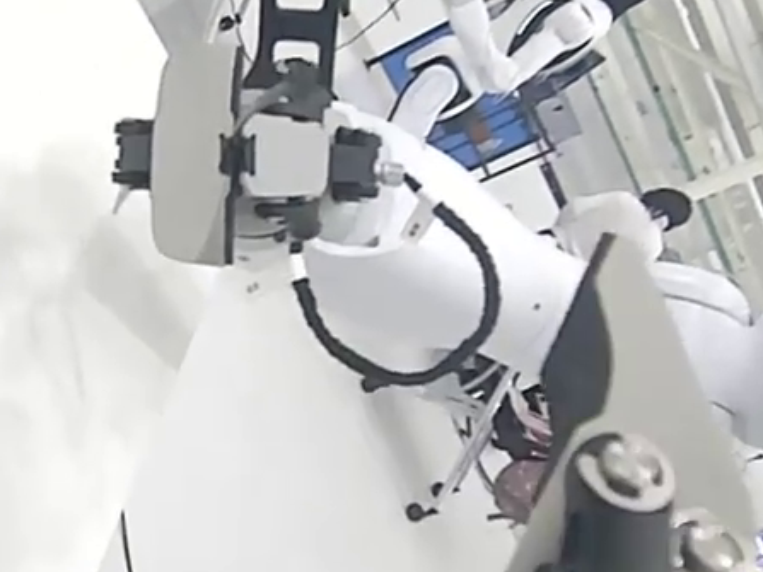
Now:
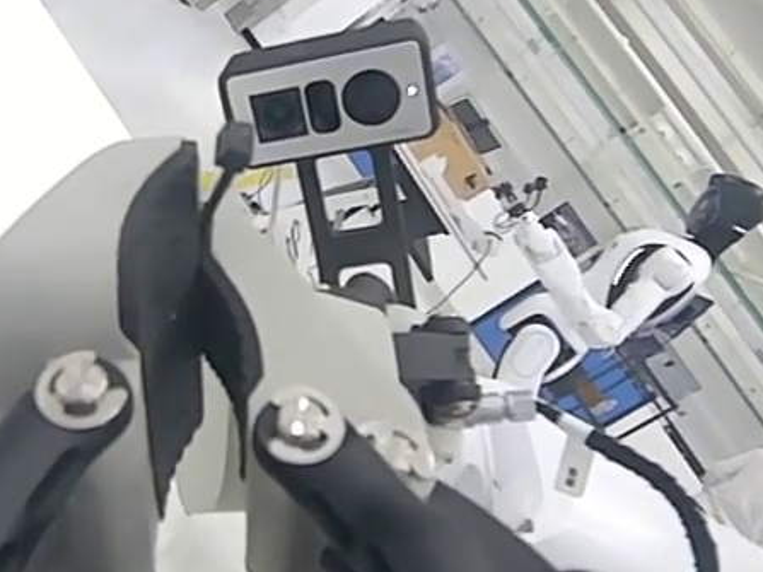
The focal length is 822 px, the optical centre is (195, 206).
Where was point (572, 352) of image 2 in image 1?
[469, 94]
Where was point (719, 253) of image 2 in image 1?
[624, 10]
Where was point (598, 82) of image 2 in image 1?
out of view
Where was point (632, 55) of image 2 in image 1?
out of view
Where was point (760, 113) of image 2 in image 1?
out of view
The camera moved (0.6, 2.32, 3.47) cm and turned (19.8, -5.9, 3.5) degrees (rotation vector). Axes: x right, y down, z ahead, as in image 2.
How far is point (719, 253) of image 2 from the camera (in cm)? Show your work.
Match in image 1: (624, 10)
Lens distortion: too large to triangulate
Depth ≈ 261.4 cm
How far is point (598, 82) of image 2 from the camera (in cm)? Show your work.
Match in image 1: out of view, so can't triangulate
Depth ≈ 569.4 cm
